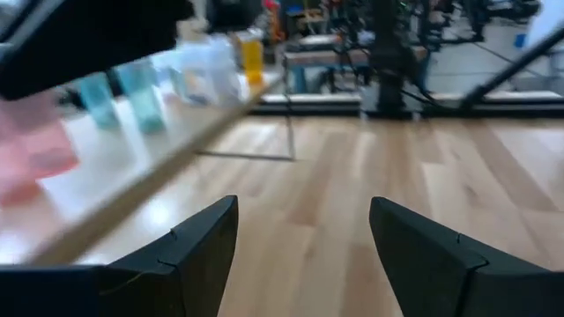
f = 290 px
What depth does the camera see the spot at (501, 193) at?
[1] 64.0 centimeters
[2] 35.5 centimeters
[2]
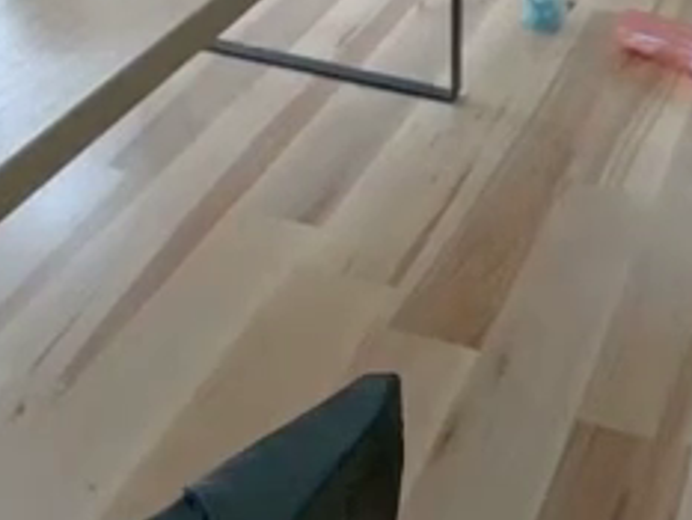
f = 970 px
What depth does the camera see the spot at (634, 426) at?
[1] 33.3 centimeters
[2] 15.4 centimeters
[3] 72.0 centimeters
[1]
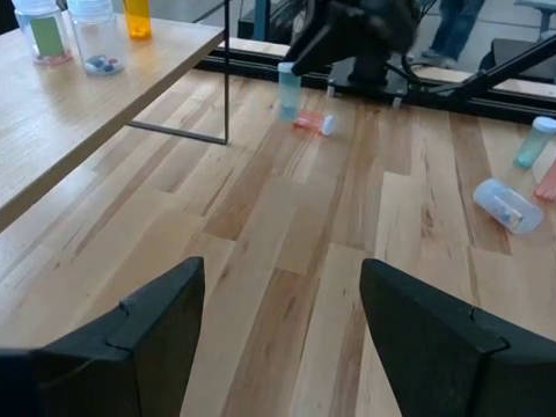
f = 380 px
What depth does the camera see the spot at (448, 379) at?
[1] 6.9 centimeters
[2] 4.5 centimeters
[1]
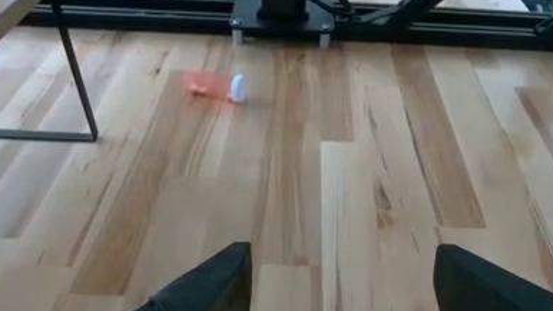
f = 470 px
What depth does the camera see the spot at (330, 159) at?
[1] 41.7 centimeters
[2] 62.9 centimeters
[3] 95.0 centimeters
[1]
